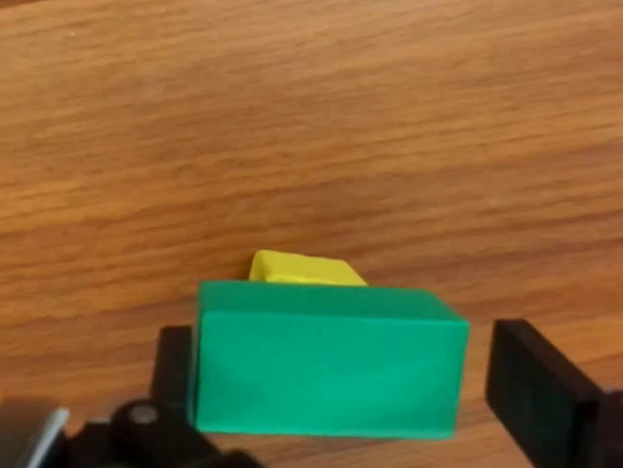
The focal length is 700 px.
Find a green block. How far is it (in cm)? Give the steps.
Pixel: (328, 370)
Opposite edges: (197, 355), (462, 366)
Span in the image = √((462 − 197)² + (366 − 355)²) = 265 px
Real span ≈ 5.8 cm
Depth = focal length × real span ÷ span in the image = 700 × 5.8 ÷ 265 = 15.3 cm
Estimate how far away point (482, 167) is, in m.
0.210
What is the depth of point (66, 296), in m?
0.214
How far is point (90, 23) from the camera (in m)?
0.197
